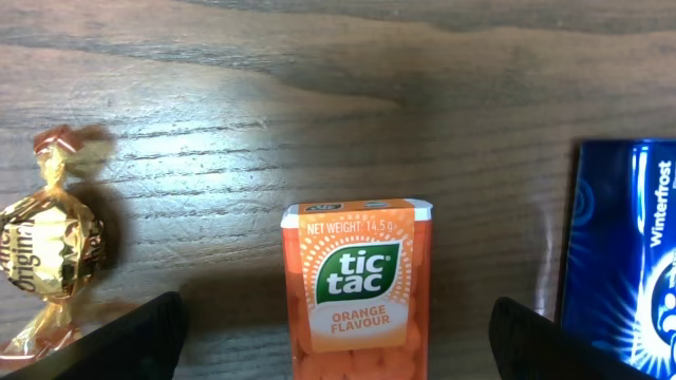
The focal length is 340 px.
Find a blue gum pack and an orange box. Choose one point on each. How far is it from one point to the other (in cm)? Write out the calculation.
Blue gum pack: pixel (618, 301), depth ~ 8.9 cm
Orange box: pixel (355, 242), depth ~ 8.4 cm
Offset across the image ~ 7.1 cm
Depth offset = 8.9 - 8.4 = 0.5 cm
Straight-line distance = sqrt(offset across the image**2 + depth offset**2) = sqrt(7.1**2 + 0.5**2) = 7.1 cm
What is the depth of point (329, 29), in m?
0.094
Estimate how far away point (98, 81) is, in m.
0.089
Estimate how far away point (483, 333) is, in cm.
11.0
